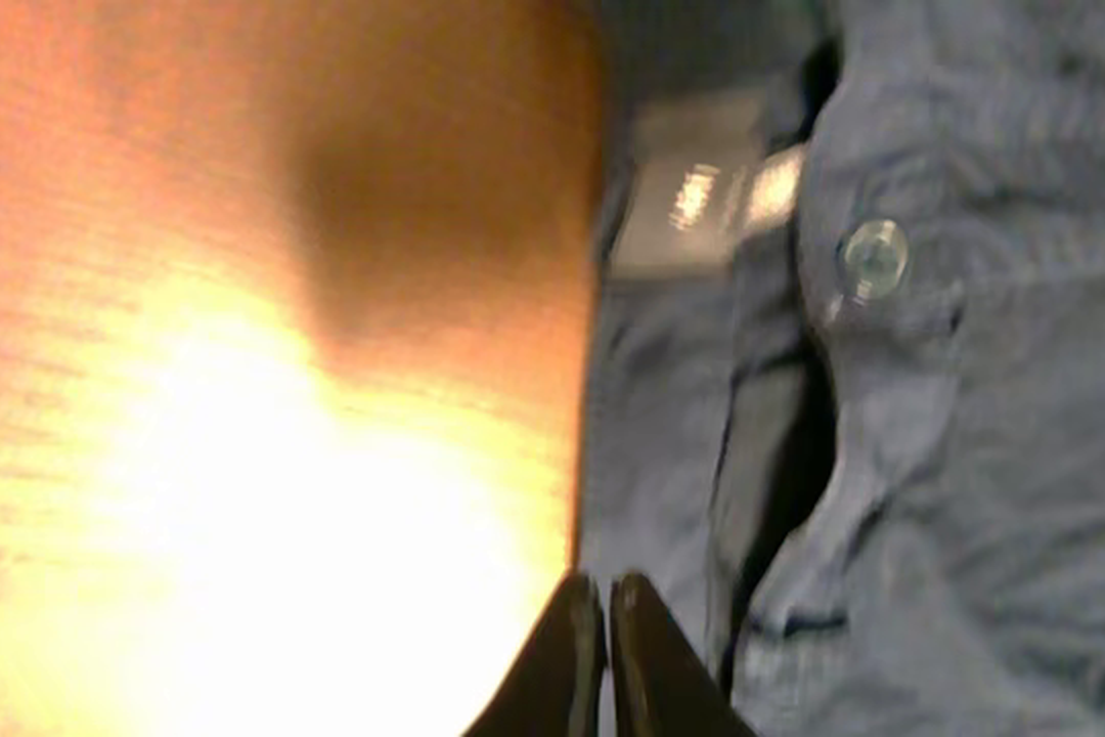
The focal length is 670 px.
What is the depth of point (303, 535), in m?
0.146
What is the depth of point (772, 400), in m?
0.190
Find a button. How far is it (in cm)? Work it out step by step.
Location: (872, 254)
Edges: (866, 221), (884, 295)
Apparent size = √((884 - 866)² + (295 - 221)²) = 76 px
Physical size ≈ 2.2 cm
Distance = focal length · physical size / apparent size = 670 · 2.2 / 76 = 19.4 cm
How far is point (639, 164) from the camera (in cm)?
16.4
